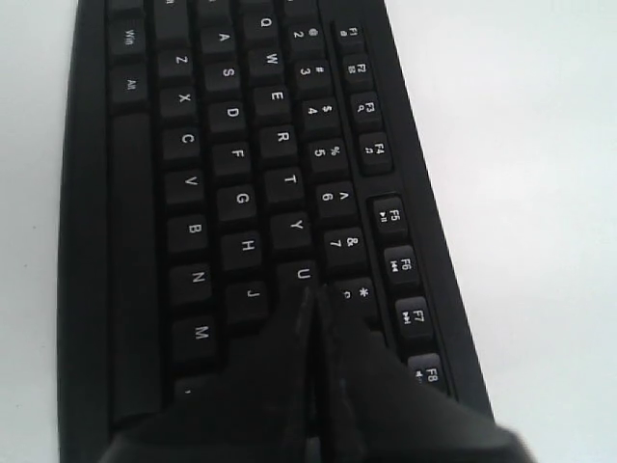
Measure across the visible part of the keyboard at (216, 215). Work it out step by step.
True span ≈ 14.4 cm
Edge pixels: (60, 234), (431, 190)
Apparent span = √((431 − 60)² + (234 − 190)²) = 374 px
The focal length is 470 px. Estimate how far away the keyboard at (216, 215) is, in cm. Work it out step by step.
Distance = focal length × true span ÷ apparent span = 470 × 14.4 ÷ 374 = 18.1 cm
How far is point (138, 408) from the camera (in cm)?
15.5
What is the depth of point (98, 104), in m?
0.199
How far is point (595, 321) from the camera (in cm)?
19.0
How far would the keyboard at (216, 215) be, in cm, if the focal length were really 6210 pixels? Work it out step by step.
Distance = focal length × true span ÷ apparent span = 6210 × 14.4 ÷ 374 = 239.1 cm
